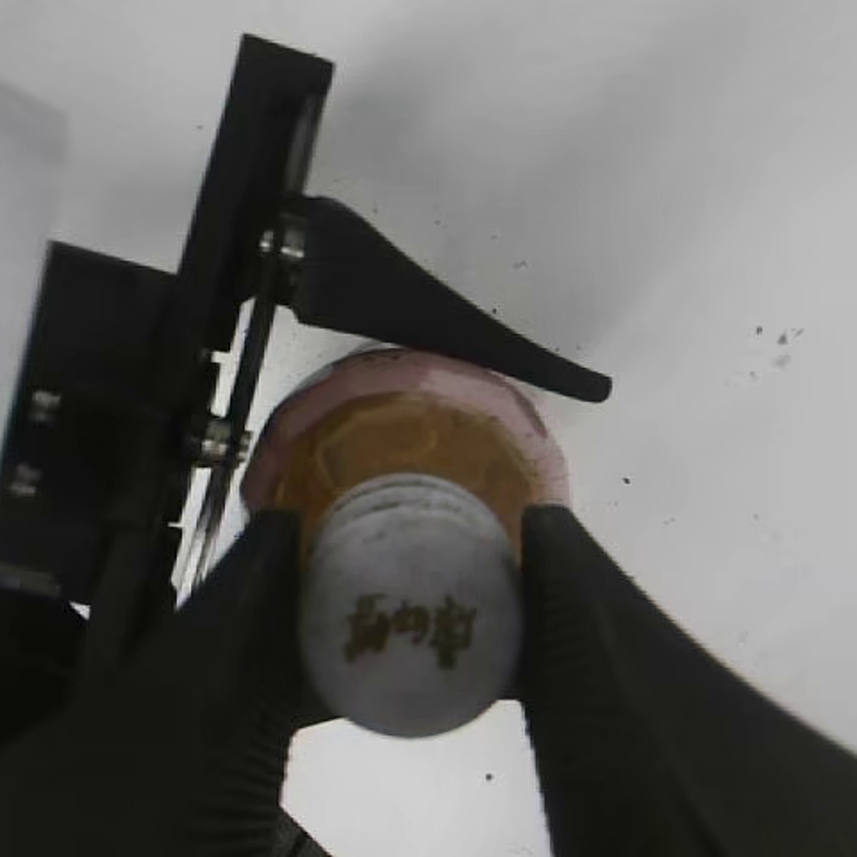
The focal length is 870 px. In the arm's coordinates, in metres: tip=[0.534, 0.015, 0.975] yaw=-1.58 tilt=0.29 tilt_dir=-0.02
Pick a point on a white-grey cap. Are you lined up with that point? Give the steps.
White-grey cap: at (409, 590)
Going straight down, the gripper lands at: (415, 579)
Gap right in the picture ≈ -0.001 m
Gap up in the picture ≈ 0.003 m
Picture right, in the arm's axes = (cos(yaw), sin(yaw)) = (cos(-1.58), sin(-1.58)) = (-0.009, -1.000)
Picture up, in the arm's axes = (-sin(yaw), cos(yaw)) = (1.000, -0.009)
Move = gap right * picture right + gap up * picture up = -0.001 * (-0.009, -1.000) + 0.003 * (1.000, -0.009) = (0.003, 0.001) m
Goal = tip + move = (0.534, 0.015) + (0.003, 0.001) = (0.537, 0.016) m
Length of the move = sqrt(0.003^2 + 0.001^2) = 0.003 m
Lined up (within 0.02 m)? 0.003 < 0.02, so yes
